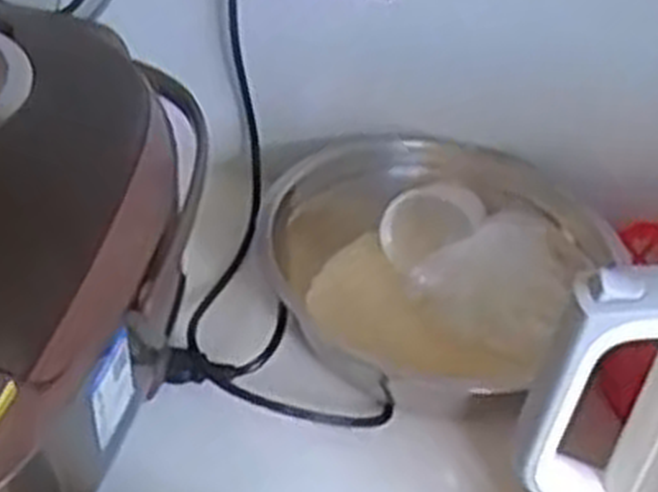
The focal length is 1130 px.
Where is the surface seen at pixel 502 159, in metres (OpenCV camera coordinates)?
(0.129, -0.064, 0.849)

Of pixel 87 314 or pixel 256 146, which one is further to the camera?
pixel 256 146

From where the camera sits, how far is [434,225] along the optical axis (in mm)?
829

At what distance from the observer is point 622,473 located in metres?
0.591

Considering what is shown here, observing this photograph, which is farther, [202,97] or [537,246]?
[202,97]

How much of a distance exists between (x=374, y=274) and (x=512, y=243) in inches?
5.26

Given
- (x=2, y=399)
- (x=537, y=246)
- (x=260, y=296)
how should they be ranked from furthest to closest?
1. (x=260, y=296)
2. (x=537, y=246)
3. (x=2, y=399)

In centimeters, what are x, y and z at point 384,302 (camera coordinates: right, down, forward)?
(4.2, 4.2, 85.5)

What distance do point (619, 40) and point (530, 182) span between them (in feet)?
0.376

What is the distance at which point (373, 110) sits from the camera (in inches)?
32.79

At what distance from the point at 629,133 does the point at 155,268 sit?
0.392 meters

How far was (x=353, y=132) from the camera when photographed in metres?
0.841

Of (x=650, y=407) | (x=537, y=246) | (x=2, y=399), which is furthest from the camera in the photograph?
(x=537, y=246)

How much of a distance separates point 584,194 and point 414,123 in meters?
0.140

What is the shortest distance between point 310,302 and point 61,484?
30.5 cm

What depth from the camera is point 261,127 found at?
0.867 metres

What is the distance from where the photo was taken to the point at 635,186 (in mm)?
855

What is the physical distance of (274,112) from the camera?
858 mm

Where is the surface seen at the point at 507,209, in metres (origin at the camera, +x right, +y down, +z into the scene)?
(0.125, -0.026, 0.801)

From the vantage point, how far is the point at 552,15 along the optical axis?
2.552 feet

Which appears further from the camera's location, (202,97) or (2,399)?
(202,97)

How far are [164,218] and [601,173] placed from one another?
1.230 feet

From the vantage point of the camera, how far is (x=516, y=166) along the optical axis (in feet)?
2.766
